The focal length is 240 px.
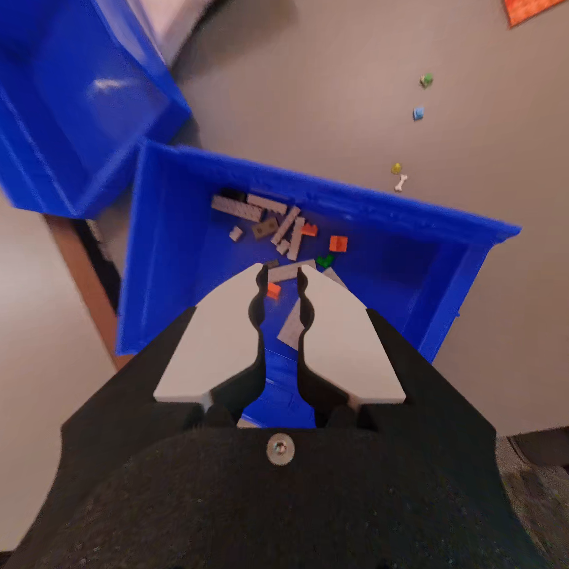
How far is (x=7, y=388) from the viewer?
381 millimetres

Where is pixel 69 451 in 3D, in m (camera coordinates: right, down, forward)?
(-0.046, 0.036, 0.051)

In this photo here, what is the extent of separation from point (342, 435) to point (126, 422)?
0.164ft

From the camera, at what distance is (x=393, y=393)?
64 millimetres

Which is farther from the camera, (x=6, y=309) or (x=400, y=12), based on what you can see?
(x=6, y=309)

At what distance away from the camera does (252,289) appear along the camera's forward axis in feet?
0.342

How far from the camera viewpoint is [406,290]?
25.7cm

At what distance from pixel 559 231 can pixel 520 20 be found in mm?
182

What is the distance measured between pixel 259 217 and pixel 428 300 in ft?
0.651

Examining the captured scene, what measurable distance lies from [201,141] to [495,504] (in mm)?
364

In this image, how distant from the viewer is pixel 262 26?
25.9 cm

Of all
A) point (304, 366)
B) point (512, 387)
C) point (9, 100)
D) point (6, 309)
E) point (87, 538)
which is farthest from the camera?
point (6, 309)

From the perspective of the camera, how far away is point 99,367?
315mm

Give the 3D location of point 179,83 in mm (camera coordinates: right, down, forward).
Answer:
(-130, -248, 294)

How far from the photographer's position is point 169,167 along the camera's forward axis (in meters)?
0.228

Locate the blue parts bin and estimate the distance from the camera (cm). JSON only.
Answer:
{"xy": [172, 255], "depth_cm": 26.8}

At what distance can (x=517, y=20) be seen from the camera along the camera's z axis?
0.201 m

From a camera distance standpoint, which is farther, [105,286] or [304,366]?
[105,286]
